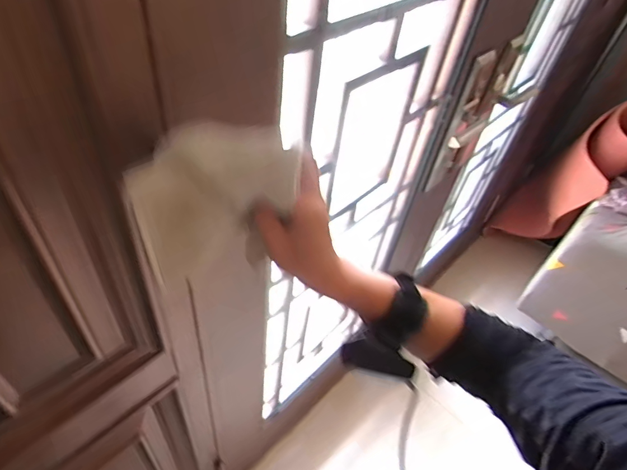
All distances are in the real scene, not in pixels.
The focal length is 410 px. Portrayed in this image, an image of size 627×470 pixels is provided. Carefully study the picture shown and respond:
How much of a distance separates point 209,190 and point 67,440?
18.96 inches

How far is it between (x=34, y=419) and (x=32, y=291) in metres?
0.28

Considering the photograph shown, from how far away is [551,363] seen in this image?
35.3cm

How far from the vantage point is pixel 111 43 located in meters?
0.27

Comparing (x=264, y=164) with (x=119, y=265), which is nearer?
(x=264, y=164)

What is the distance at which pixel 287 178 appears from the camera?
29.4 cm

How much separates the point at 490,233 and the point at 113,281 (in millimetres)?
2003

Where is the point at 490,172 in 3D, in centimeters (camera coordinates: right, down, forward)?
(64.6, -23.0, 158.9)

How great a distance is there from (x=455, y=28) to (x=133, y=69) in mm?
573

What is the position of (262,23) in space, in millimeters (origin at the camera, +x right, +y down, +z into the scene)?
(-46, -190, 369)

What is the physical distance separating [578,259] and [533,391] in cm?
121.2

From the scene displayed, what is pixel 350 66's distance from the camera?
0.67 m

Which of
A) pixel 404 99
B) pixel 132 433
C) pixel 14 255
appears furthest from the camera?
pixel 404 99

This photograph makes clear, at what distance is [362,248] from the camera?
1062 mm

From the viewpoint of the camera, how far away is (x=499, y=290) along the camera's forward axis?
7.502 feet

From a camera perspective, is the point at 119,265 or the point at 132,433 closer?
the point at 119,265

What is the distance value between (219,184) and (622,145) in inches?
61.52

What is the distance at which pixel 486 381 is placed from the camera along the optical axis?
37.9 centimetres

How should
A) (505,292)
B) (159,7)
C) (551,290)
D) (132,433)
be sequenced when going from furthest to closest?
(505,292), (551,290), (132,433), (159,7)

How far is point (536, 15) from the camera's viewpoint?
995mm

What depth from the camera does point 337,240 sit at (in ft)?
3.47

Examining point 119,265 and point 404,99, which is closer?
point 119,265

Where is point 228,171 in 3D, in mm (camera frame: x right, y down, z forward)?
(-60, -44, 285)
